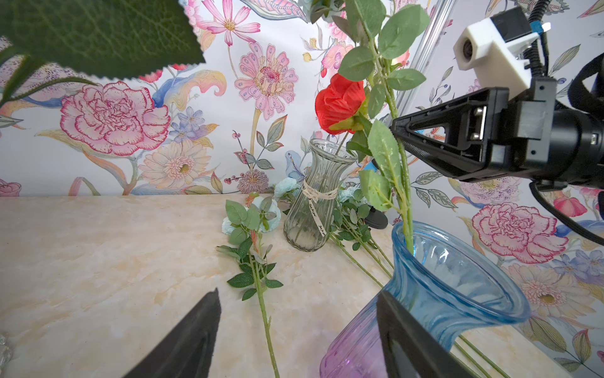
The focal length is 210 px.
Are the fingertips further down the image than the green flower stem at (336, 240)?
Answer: yes
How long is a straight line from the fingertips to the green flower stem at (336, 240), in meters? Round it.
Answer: 0.43
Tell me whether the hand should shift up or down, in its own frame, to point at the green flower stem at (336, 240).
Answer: down
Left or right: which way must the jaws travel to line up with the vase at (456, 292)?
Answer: right
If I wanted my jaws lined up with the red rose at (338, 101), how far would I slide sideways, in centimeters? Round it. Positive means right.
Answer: 5
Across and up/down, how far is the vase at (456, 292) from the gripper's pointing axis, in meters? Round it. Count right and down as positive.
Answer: 0.10, 0.03
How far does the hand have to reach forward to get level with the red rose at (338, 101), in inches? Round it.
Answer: 8
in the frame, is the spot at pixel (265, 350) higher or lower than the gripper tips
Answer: lower
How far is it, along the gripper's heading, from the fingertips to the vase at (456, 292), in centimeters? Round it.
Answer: 3
